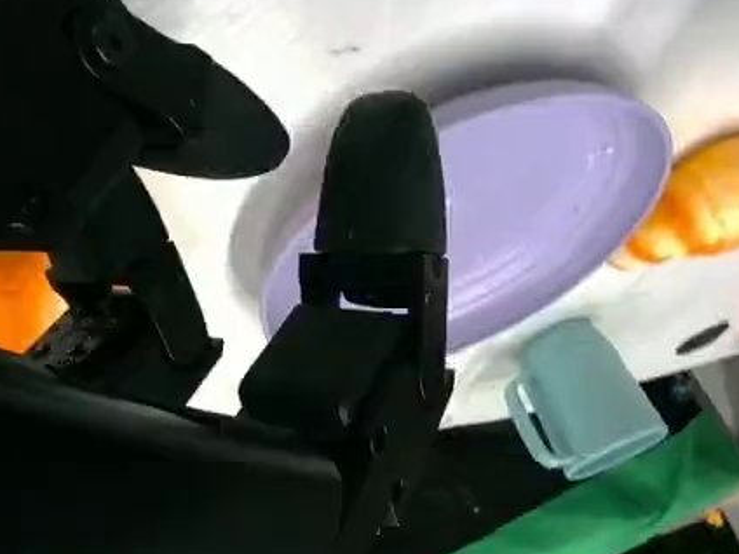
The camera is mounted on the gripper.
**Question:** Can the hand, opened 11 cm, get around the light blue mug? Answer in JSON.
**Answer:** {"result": true}

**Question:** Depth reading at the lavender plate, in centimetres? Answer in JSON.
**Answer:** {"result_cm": 31}

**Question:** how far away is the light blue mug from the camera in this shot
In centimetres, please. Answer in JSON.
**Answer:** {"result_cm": 45}

